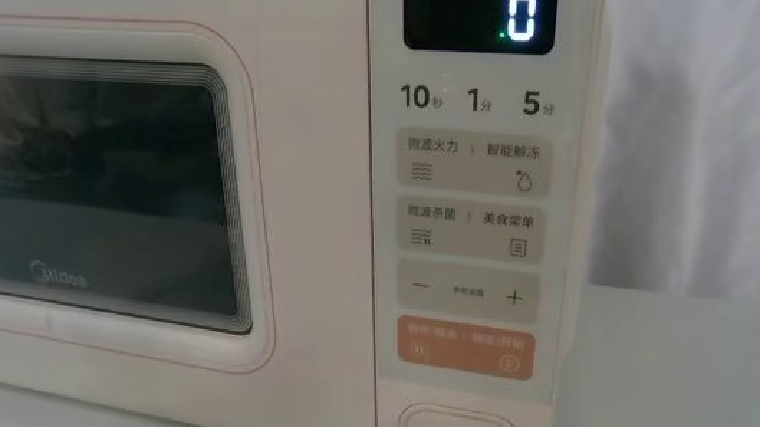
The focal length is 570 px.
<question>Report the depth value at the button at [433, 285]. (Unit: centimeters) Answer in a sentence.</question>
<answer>The estimated depth of the button at [433, 285] from the camera is 23.0 cm.</answer>
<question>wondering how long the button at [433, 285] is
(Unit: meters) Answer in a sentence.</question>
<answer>The overall length of the button at [433, 285] works out to 0.057 m.</answer>
